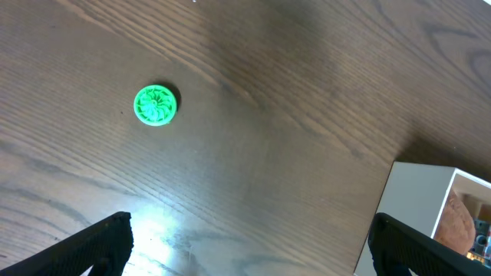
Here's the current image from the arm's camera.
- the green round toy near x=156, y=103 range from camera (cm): 31
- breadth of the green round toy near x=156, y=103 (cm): 5
